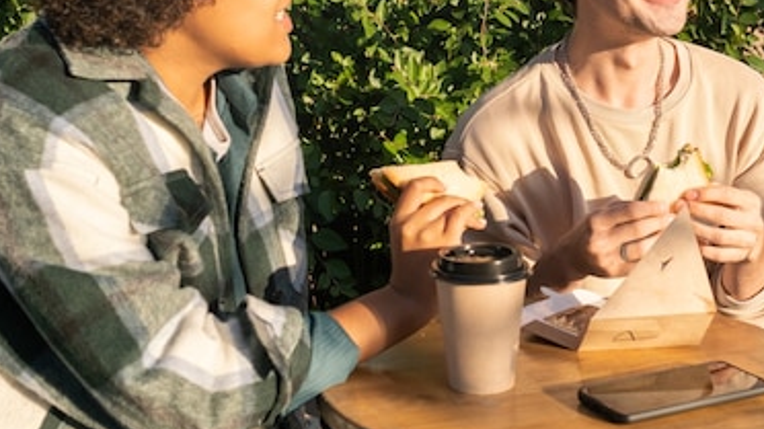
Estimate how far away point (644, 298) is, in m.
1.752
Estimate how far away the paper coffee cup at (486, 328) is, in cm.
158.7
